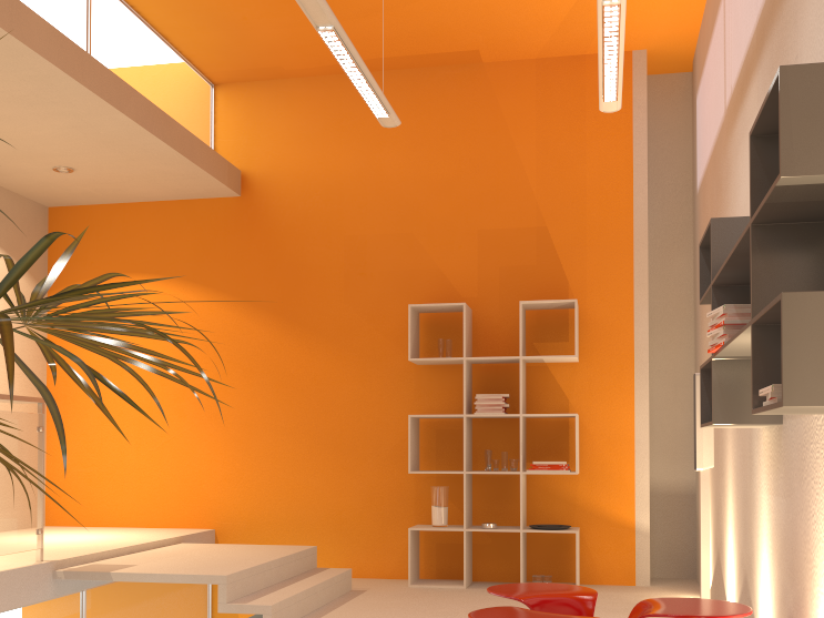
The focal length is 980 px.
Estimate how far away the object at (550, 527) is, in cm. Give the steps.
Edges: (529, 527), (571, 527)
True size ≈ 29.5 cm
Size in the image = 571 − 529 = 42 px
Distance = focal length × true size / size in the image = 980 × 29.5 / 42 = 688.3 cm
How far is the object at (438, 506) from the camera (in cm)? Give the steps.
Edges: (440, 486), (439, 525)
True size ≈ 28.5 cm
Size in the image = √((440 − 439)² + (525 − 486)²) = 39 px
Distance = focal length × true size / size in the image = 980 × 28.5 / 39 = 716.2 cm
